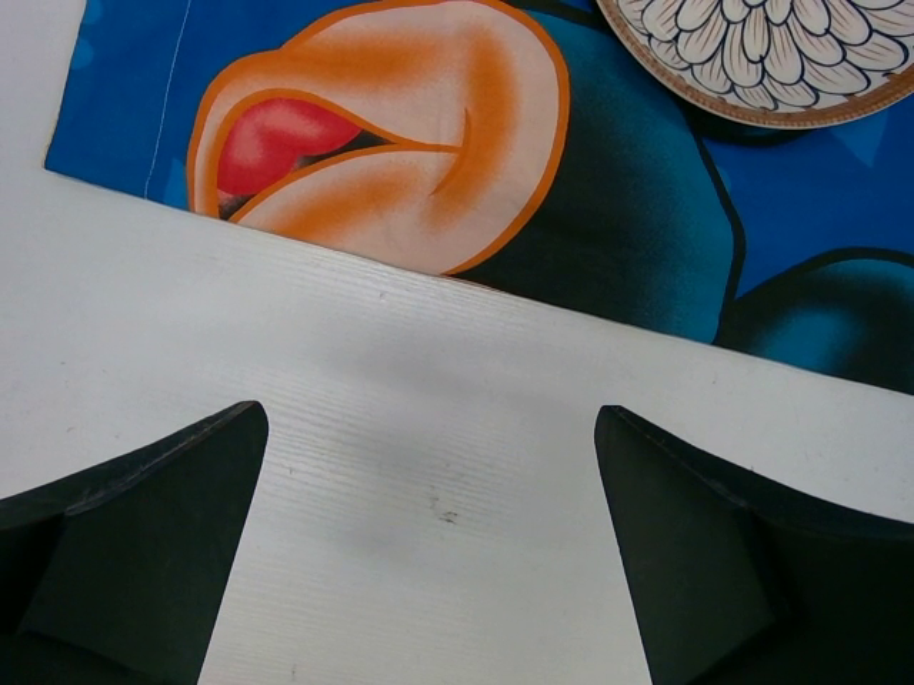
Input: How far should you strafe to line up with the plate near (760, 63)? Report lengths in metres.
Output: Looks like 0.156 m to the right.
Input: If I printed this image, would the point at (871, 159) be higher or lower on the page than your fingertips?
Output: In the image, the point at (871, 159) appears higher than the fingertips.
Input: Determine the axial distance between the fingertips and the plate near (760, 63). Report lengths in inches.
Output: Close to 7.9 in.
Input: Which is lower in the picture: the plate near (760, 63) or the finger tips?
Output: The finger tips are lower in the picture.
